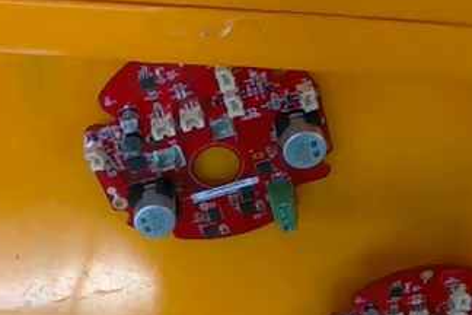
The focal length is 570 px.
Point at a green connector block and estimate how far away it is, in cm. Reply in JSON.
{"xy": [281, 197], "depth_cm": 22.6}
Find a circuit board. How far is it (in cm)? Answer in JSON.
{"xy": [165, 123], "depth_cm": 21.1}
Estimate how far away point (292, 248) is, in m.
0.251
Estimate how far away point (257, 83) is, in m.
0.210
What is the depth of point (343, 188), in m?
0.241
